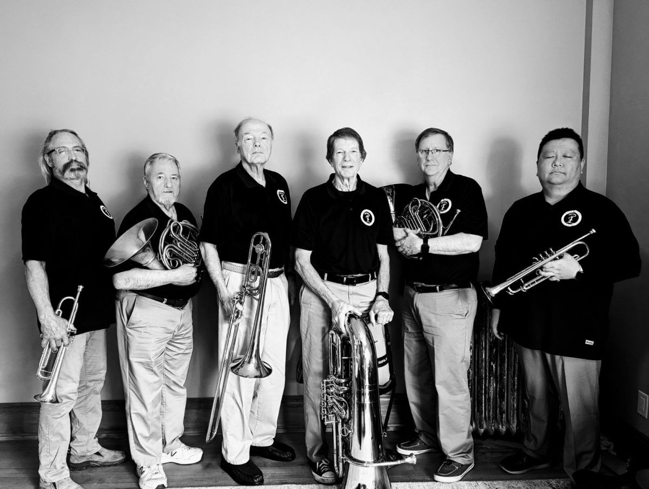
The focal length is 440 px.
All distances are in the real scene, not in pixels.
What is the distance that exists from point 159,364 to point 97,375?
53 centimetres

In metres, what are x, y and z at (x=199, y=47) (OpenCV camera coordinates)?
(-0.90, -1.43, 3.20)

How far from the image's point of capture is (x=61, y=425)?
8.21 ft

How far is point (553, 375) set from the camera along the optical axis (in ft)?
8.50

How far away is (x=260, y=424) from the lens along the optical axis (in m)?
2.85

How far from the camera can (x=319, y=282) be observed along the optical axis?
261cm

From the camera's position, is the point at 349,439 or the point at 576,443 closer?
the point at 349,439

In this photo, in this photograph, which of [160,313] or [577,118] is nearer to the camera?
[160,313]

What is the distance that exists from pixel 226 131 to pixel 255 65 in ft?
1.71

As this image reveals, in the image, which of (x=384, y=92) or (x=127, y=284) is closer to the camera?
(x=127, y=284)

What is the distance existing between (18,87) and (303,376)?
2.87m

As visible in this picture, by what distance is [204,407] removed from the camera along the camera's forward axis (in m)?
3.28

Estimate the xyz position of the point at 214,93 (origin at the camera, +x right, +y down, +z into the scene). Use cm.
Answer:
(-81, -111, 322)

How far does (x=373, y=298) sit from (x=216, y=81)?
1.94 metres

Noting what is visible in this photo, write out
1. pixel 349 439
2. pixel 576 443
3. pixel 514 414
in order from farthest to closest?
pixel 514 414
pixel 576 443
pixel 349 439

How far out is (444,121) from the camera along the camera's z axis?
3.27 m

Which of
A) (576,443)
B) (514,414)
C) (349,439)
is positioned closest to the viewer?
(349,439)

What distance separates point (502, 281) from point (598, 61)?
1.82 m

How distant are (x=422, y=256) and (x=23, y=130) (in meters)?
2.95

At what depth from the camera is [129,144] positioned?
10.6 feet

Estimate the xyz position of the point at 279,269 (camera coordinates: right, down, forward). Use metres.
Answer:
(-0.28, 0.15, 2.78)

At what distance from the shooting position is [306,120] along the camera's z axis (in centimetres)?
325

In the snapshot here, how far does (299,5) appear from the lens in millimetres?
3199
